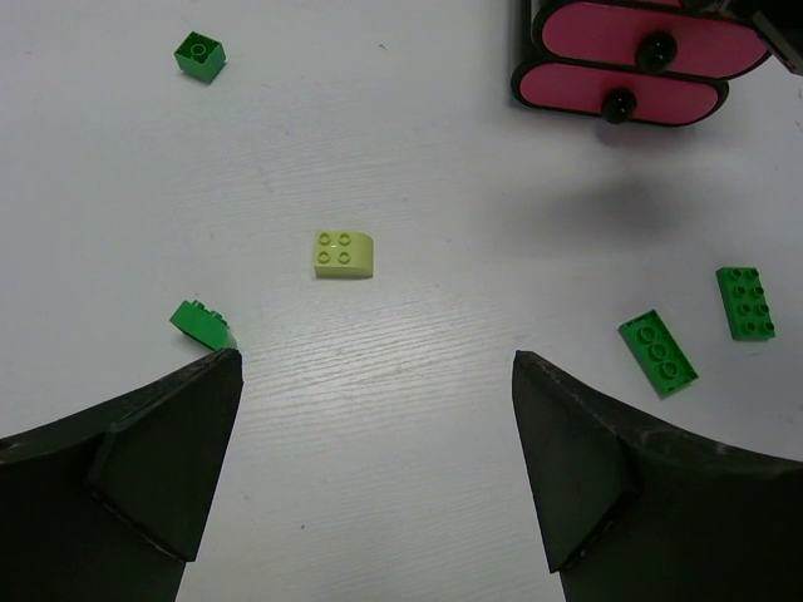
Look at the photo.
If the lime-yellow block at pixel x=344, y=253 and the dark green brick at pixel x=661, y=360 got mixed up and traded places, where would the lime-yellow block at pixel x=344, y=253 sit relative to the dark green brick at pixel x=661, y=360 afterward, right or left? Right
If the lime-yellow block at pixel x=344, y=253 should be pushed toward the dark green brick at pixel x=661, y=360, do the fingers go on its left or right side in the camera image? Left
